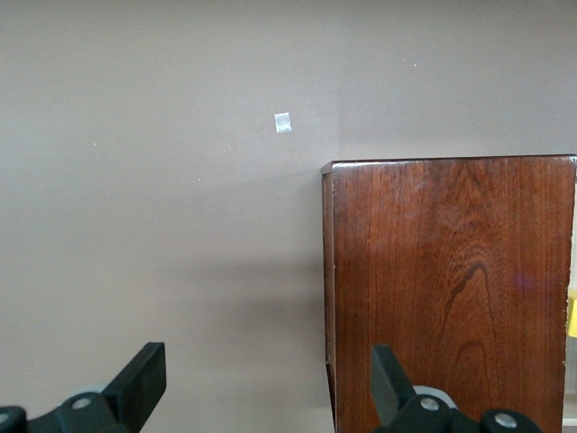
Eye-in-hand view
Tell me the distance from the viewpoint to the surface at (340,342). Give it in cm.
38.8 centimetres

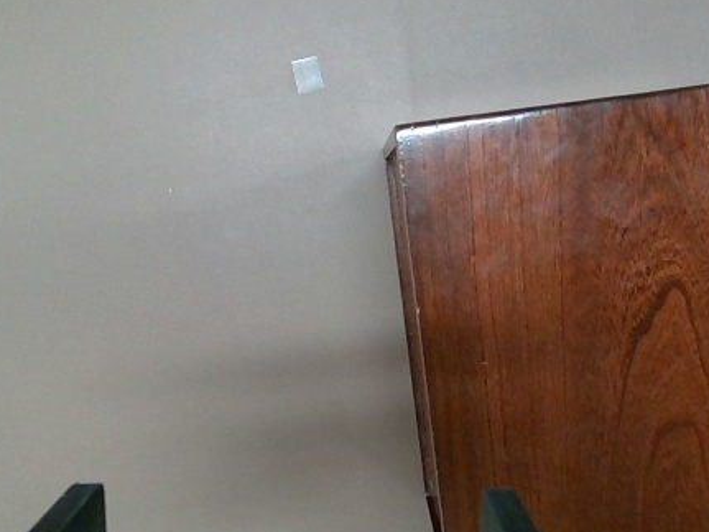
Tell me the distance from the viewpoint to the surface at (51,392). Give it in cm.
61.8 centimetres

